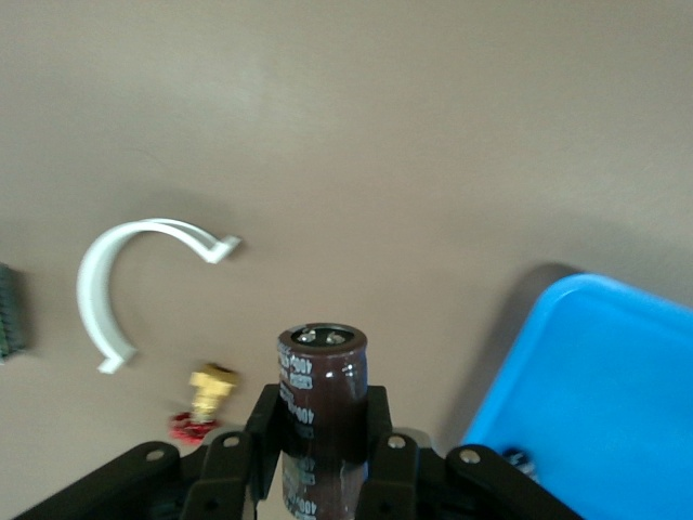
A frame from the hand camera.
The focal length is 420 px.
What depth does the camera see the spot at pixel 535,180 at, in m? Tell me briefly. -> The distance from the camera to the spot at pixel 535,180 is 0.348 meters.
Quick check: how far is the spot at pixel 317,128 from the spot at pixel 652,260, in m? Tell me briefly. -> The distance from the spot at pixel 317,128 to the spot at pixel 652,260 is 0.305 meters.
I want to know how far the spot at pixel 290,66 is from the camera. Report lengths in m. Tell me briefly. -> The distance between the lens and the spot at pixel 290,66 is 0.353 meters.
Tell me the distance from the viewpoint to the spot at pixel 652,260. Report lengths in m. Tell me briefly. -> The distance from the camera to the spot at pixel 652,260 is 0.350 meters.
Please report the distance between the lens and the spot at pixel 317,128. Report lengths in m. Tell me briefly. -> The spot at pixel 317,128 has a depth from the camera of 0.362 meters.
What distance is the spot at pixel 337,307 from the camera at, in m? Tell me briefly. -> The spot at pixel 337,307 has a depth from the camera of 0.398 meters.
